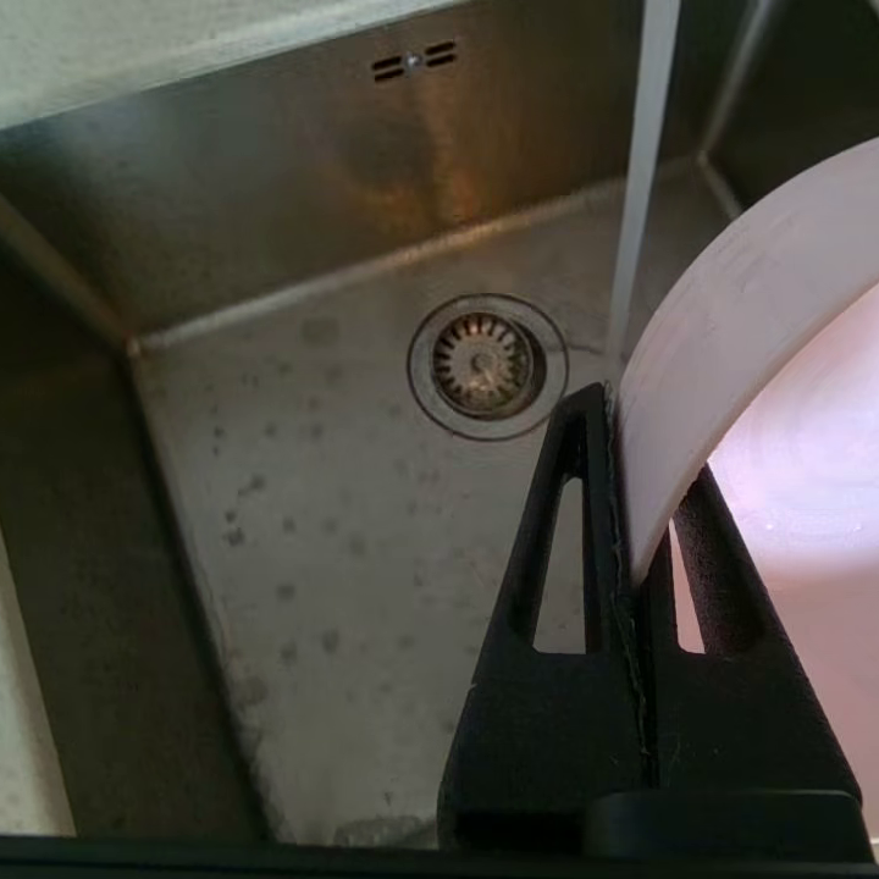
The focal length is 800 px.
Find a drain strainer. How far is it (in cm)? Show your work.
Position in the image: (490, 361)
Edge pixels: (409, 367), (567, 367)
Apparent size = 567 − 409 = 158 px
Physical size ≈ 11.1 cm
Distance = focal length × physical size ÷ apparent size = 800 × 11.1 ÷ 158 = 56.2 cm
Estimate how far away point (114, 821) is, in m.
0.311
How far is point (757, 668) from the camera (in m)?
0.084
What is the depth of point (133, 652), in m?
0.387
